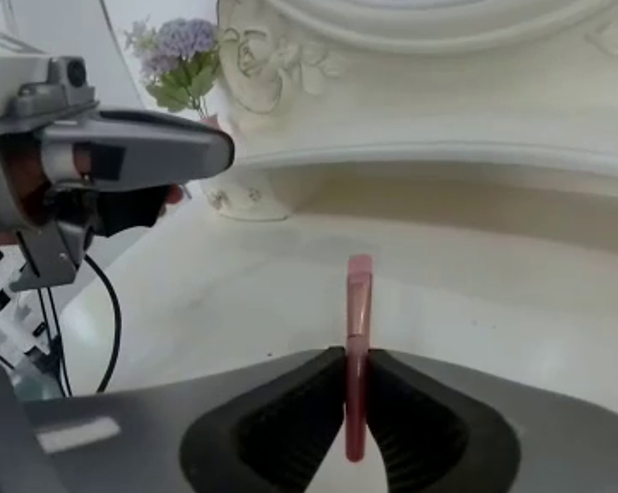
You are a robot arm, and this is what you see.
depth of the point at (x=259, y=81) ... 0.322 m
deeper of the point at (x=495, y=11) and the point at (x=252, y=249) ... the point at (x=252, y=249)
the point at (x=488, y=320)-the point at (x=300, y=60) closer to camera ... the point at (x=488, y=320)
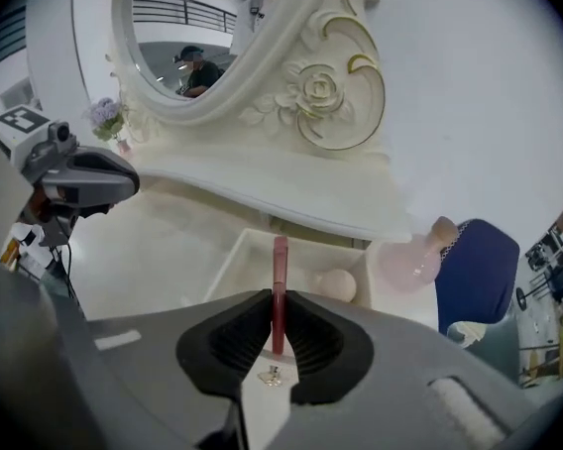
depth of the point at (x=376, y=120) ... 0.148 m
